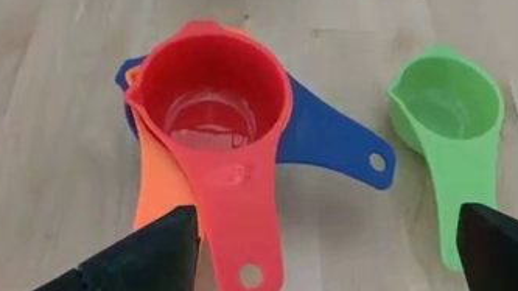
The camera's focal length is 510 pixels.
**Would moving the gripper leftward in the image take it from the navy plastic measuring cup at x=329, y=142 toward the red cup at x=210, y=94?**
yes

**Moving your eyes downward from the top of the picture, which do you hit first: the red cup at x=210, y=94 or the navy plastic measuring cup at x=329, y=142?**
the red cup

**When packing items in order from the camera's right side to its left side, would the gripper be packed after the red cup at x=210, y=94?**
no

